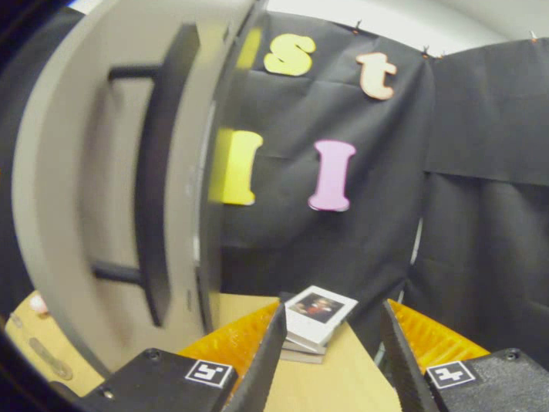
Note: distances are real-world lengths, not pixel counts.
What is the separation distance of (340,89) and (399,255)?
0.88m

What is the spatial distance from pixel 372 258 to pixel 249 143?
732mm

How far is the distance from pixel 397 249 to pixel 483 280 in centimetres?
42.7

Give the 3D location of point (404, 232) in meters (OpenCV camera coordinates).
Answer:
(0.572, 0.136, 0.991)

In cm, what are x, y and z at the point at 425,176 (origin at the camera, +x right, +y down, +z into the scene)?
(68.5, -16.2, 98.7)

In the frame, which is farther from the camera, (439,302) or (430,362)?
(439,302)

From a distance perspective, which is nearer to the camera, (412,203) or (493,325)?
(493,325)

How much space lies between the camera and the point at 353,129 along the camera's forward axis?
0.94m

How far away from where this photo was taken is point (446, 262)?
81.8 centimetres

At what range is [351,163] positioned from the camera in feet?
3.12

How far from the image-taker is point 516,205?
0.54 meters

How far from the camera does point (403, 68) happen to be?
926mm

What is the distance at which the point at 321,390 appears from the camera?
1.298 ft

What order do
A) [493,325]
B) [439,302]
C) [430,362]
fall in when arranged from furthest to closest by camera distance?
[439,302], [493,325], [430,362]

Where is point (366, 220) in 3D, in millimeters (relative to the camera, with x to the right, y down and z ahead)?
(378, 67, 976)

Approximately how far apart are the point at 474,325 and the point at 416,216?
24.18 inches

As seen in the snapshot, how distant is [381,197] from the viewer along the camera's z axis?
3.203 ft

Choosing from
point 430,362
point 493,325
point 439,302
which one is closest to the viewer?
point 430,362

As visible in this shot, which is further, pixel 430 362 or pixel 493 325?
pixel 493 325

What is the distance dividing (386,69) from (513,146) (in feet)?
2.30

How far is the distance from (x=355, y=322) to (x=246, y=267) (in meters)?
0.60

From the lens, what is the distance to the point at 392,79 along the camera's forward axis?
0.94 meters

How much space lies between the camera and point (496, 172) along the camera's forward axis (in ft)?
2.05
